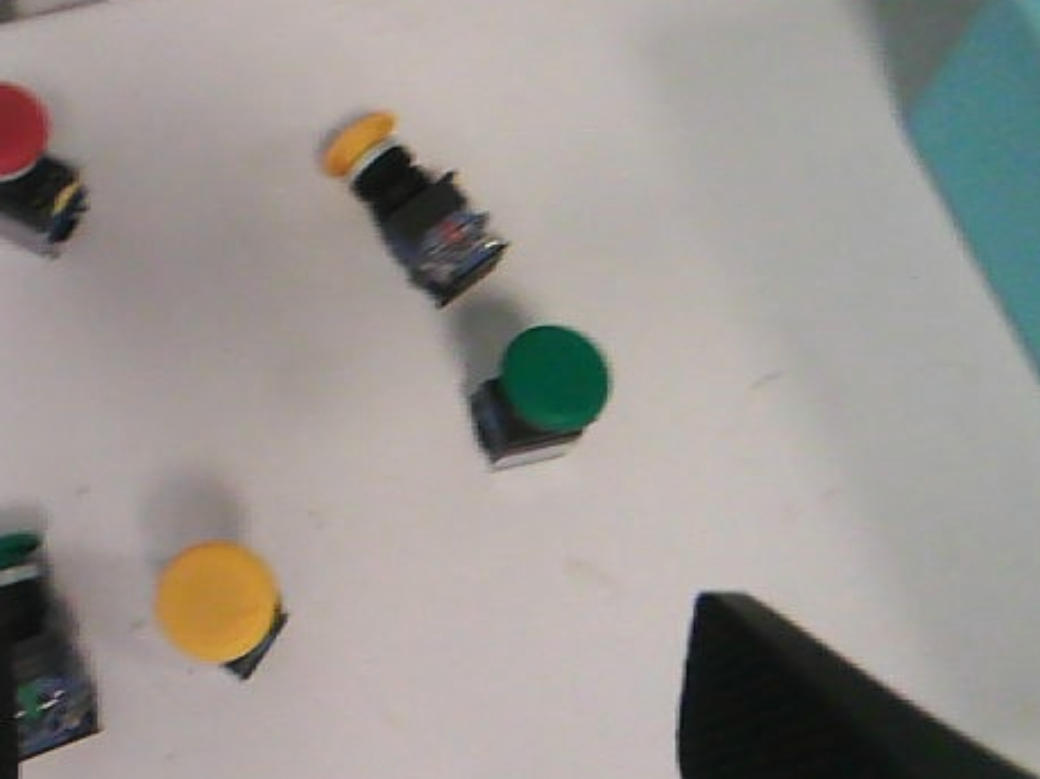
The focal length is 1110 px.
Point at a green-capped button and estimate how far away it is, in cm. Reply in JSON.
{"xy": [553, 370], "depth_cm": 38.3}
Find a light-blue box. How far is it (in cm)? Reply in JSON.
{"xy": [1007, 127], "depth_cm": 43.8}
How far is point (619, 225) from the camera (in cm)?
48.5
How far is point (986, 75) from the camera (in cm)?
43.8
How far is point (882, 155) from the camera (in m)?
0.50
